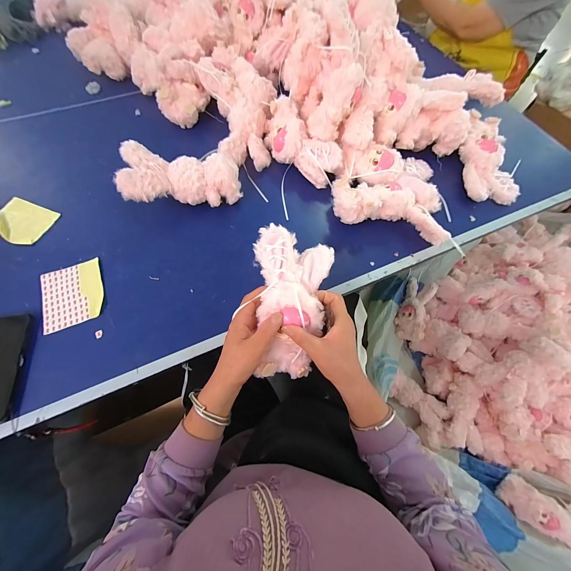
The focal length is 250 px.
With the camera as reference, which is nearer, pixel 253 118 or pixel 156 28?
pixel 253 118

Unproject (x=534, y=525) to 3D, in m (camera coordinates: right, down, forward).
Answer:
(0.659, 0.635, 0.668)

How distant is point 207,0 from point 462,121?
652 mm

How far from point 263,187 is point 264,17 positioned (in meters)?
0.476

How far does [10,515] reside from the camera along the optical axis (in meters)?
0.376

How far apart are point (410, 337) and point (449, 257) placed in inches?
13.52

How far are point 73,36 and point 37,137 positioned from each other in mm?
351

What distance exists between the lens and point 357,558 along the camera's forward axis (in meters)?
0.217

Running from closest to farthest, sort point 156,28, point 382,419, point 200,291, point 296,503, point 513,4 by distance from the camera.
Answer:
point 296,503 < point 382,419 < point 200,291 < point 156,28 < point 513,4

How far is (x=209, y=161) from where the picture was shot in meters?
0.498

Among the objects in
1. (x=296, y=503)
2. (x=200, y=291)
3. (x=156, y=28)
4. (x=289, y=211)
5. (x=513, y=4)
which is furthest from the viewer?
(x=513, y=4)

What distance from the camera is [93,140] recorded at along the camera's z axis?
0.599 metres

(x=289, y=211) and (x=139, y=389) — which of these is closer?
(x=289, y=211)

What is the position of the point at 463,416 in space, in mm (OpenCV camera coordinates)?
(549, 404, 780)

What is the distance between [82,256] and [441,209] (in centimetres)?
72.3

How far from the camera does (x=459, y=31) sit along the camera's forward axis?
0.800m

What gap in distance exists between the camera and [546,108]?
1.085 meters

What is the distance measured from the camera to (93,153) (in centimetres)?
58.8

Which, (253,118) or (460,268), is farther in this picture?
(460,268)

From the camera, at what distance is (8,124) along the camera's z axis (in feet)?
1.996

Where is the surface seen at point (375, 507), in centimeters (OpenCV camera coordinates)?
(10.0, 24.7, 28.1)

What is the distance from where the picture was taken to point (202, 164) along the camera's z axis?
50.1 centimetres

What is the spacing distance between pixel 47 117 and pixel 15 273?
0.422 metres
